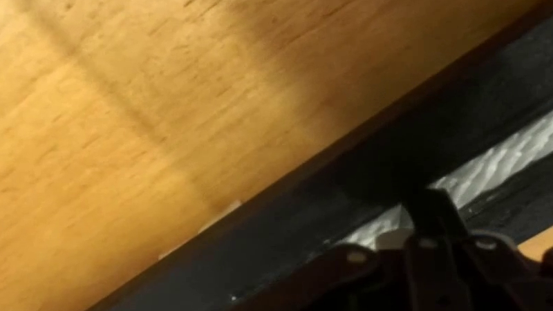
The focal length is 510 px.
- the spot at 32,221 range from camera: 25.1 centimeters
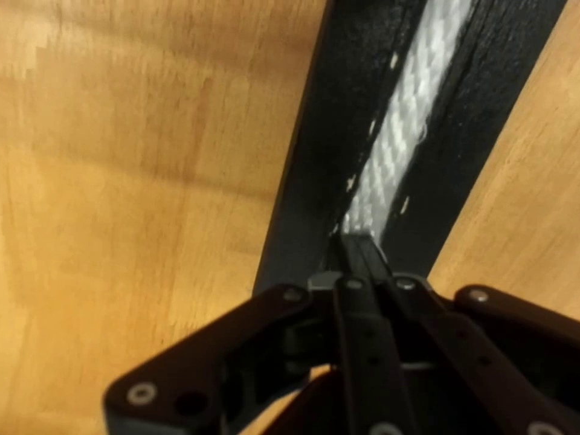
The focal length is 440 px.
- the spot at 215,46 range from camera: 18.9 centimeters
